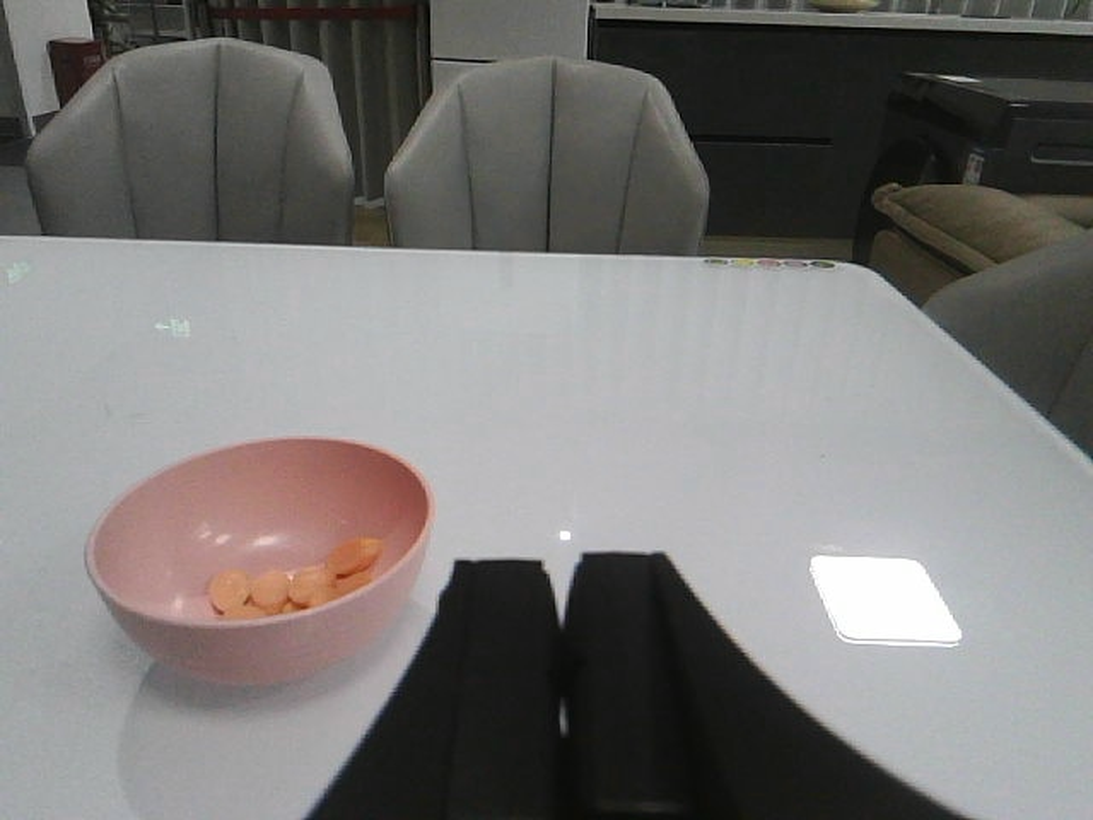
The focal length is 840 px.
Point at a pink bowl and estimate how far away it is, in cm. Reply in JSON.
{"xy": [257, 504], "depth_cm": 40.0}
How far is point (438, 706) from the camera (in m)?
0.083
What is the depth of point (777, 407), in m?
0.592
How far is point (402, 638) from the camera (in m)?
0.370
